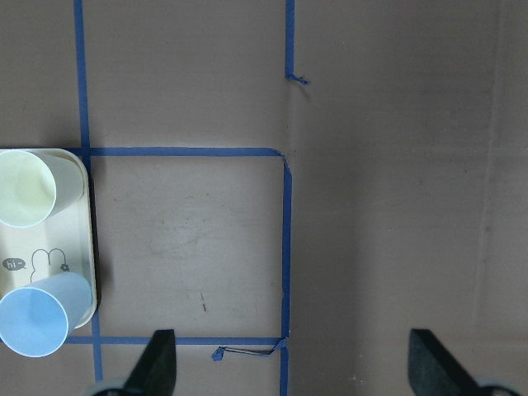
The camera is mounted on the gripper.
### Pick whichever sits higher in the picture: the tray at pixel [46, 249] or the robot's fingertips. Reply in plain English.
In the picture, the tray at pixel [46, 249] appears higher than the robot's fingertips.

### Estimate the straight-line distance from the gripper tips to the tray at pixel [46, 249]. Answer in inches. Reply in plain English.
From the end effector fingertips to the tray it is 16.6 inches.

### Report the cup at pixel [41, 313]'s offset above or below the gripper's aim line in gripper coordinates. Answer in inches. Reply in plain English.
The up/down move of the end effector in its own frame that lines it up with the cup at pixel [41, 313] is 4.3 inches down.

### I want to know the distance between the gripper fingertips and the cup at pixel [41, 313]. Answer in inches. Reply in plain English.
The Euclidean distance from the gripper fingertips to the cup at pixel [41, 313] is 16.1 inches.

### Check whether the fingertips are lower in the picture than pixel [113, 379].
No.

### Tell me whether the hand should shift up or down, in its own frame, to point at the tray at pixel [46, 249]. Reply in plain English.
For pointing at the tray at pixel [46, 249], the required vertical shift in the gripper's own frame is down.

